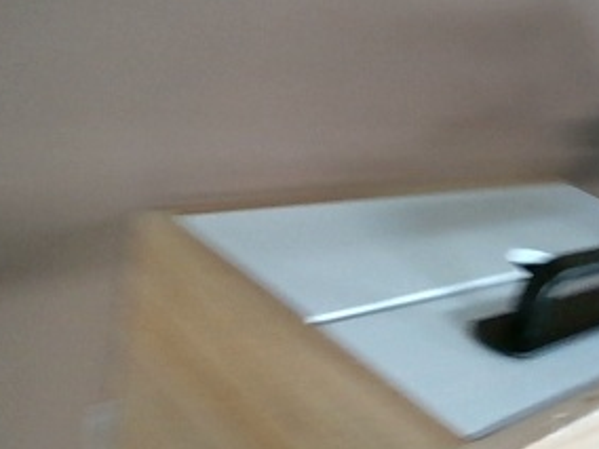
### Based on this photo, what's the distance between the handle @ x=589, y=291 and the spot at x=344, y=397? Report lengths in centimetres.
Approximately 14.1 centimetres

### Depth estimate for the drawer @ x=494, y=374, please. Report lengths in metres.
Approximately 0.310 metres

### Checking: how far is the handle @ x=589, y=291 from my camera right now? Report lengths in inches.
Approximately 14.5 inches

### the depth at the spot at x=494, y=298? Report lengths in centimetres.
Approximately 37.8 centimetres

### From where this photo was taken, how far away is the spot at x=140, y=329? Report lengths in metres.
Approximately 0.400 metres

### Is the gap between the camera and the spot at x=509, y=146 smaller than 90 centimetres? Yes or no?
Yes

